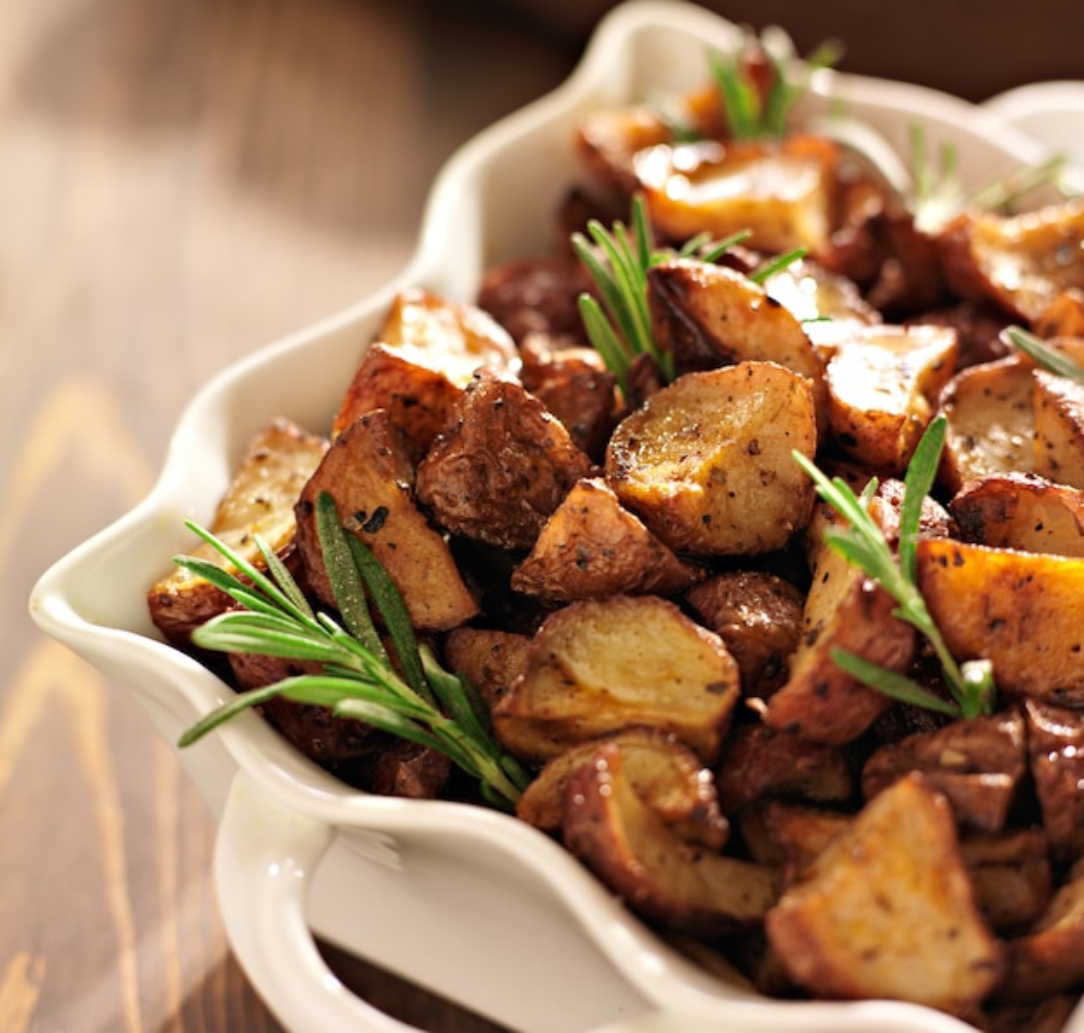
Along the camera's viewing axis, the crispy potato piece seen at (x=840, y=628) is 31.2 centimeters out.
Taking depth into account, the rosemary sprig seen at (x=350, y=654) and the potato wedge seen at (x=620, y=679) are 3.9 centimeters apart.
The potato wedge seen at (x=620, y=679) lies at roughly 32.6 centimeters from the camera.
